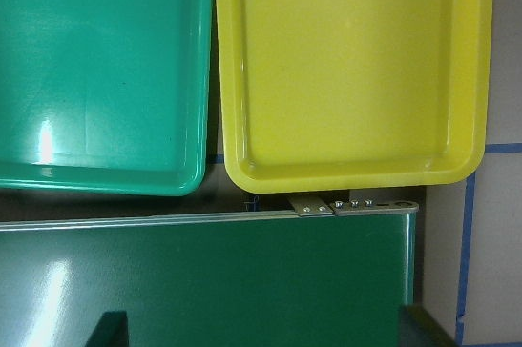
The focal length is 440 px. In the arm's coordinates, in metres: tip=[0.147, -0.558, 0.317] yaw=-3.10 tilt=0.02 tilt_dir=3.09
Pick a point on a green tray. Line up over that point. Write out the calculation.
Green tray: pixel (79, 29)
Going straight down, the gripper lands at: (235, 183)
Offset right in the picture: about -0.153 m
Offset up in the picture: about 0.157 m
Picture right, in the arm's axes = (cos(yaw), sin(yaw)) = (cos(-3.10), sin(-3.10)) = (-0.999, -0.042)
Picture up, in the arm's axes = (-sin(yaw), cos(yaw)) = (0.042, -0.999)
Move = offset right * picture right + offset up * picture up = -0.153 * (-0.999, -0.042) + 0.157 * (0.042, -0.999) = (0.159, -0.150) m
New position = tip + move = (0.147, -0.558) + (0.159, -0.150) = (0.306, -0.708) m
Distance to move = sqrt(0.159^2 + (-0.150)^2) = 0.219 m
Lined up before the move (within 0.02 m)? 0.219 >= 0.02, so no
